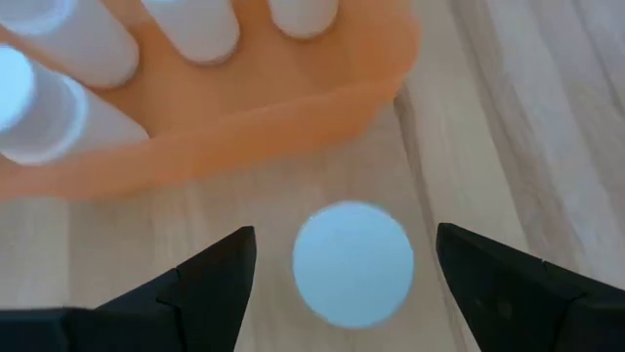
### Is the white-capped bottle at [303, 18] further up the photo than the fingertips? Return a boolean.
True

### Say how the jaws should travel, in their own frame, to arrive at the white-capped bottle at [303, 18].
Left: 0.7 in / up: 3.1 in / forward: 3.7 in

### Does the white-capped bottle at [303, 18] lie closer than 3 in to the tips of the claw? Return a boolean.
False

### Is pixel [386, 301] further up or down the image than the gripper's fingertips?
Down

